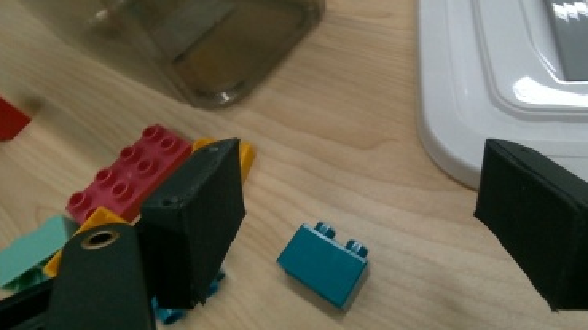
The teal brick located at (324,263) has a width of 1.9 cm.
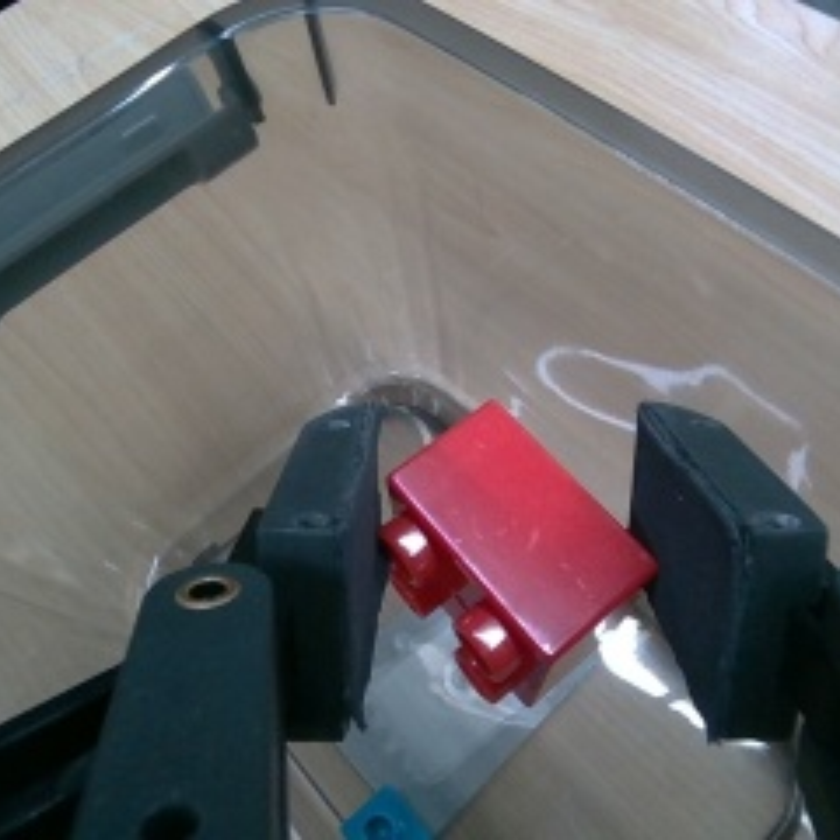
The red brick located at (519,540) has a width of 3.1 cm.
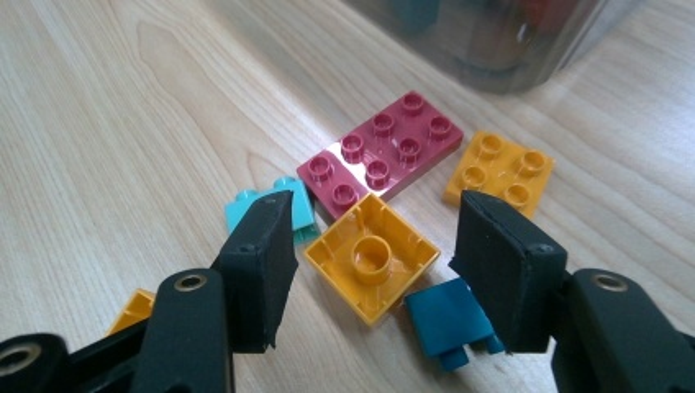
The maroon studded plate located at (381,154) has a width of 3.2 cm.
